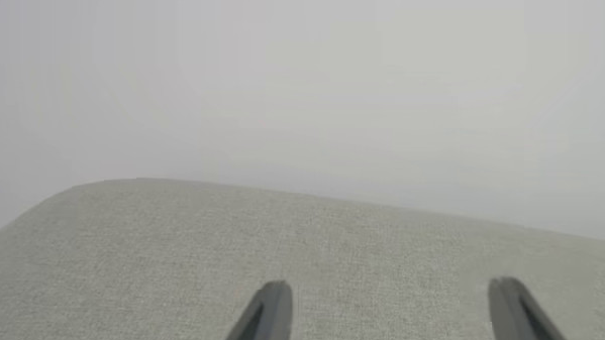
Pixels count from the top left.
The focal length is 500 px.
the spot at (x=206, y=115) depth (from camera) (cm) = 60.7
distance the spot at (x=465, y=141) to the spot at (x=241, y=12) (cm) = 28.7
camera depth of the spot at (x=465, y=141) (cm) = 58.2
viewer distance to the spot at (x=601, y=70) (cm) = 52.8
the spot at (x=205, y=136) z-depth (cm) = 61.8
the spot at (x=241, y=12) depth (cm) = 55.5
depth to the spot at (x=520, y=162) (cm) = 58.4
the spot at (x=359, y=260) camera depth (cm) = 36.5
